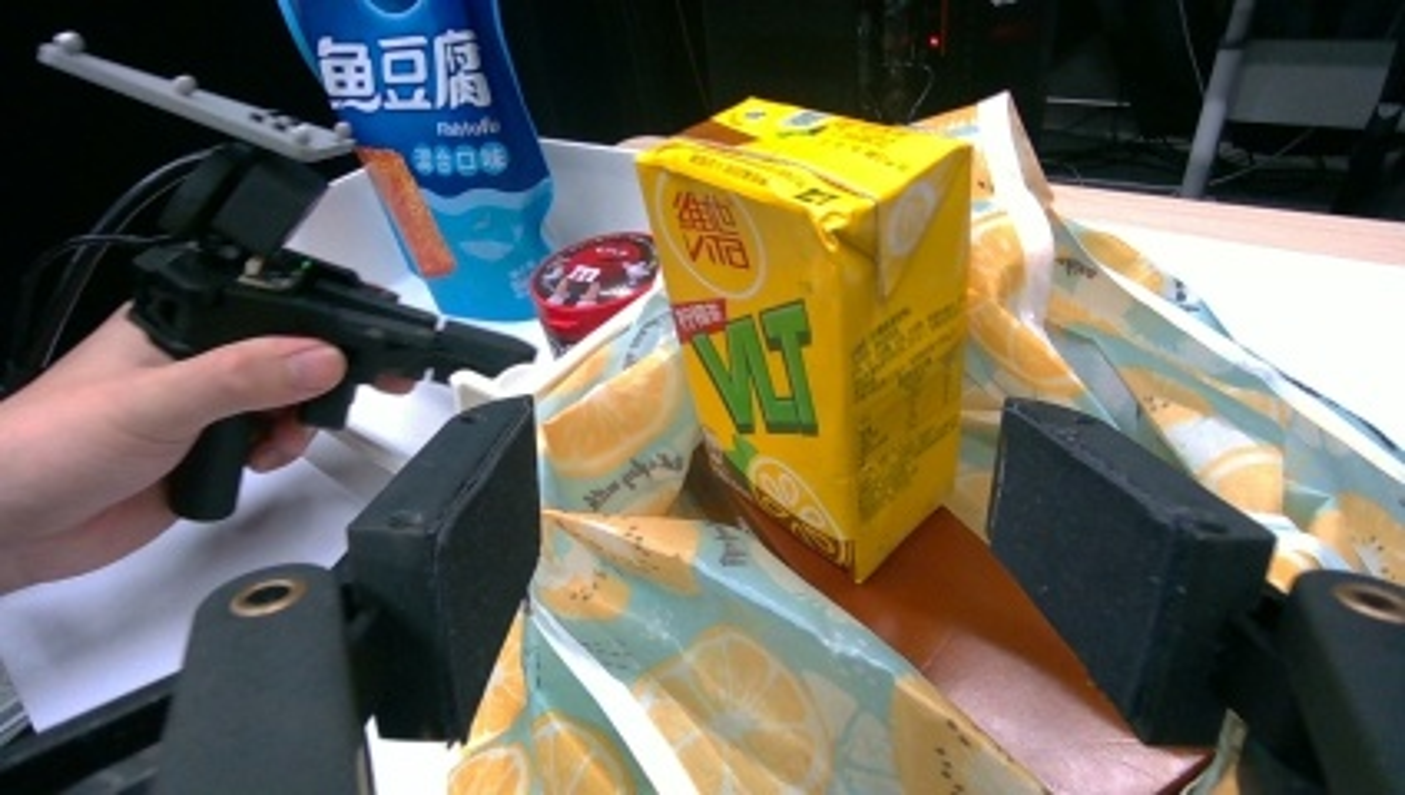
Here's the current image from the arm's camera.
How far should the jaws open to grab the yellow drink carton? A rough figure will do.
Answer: 7 cm
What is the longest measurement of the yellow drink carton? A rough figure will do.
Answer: 11 cm
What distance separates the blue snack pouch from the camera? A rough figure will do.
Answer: 38 cm
